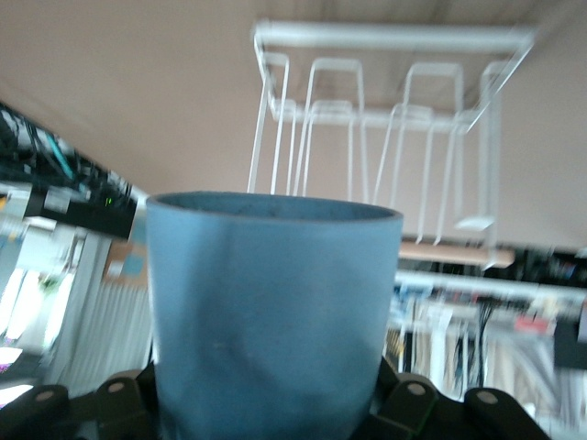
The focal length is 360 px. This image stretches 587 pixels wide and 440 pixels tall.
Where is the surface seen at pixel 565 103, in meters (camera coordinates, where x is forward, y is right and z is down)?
(0.361, 0.276, -0.124)

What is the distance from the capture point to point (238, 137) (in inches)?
20.95

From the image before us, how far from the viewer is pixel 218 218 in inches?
3.05

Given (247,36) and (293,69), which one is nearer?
(247,36)

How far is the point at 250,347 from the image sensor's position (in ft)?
0.28

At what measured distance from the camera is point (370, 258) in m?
0.09

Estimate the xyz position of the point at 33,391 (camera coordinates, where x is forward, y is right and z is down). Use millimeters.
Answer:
(103, -77, 49)

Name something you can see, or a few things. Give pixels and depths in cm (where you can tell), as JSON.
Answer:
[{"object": "cup", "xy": [273, 311], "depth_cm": 8.1}, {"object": "white wire rack", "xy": [385, 138]}]

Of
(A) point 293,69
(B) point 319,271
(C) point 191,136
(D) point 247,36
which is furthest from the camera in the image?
(C) point 191,136

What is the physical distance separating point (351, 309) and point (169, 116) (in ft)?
1.57

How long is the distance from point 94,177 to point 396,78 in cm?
67.6

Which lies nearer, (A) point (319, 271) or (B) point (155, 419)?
(A) point (319, 271)

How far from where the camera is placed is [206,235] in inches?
3.12

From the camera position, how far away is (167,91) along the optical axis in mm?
429

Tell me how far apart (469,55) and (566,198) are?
17.10 inches

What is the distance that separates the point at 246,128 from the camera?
1.640 feet

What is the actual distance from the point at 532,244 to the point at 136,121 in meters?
0.96

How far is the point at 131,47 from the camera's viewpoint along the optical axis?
35.7cm
